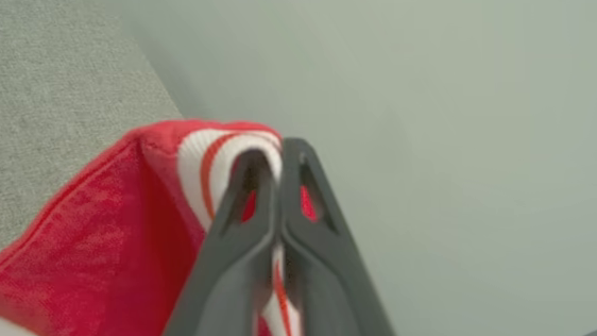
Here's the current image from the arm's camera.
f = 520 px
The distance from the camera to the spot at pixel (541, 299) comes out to 49.7 cm.
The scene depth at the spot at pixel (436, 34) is 48.4 cm.
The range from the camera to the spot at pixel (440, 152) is 51.3 cm.
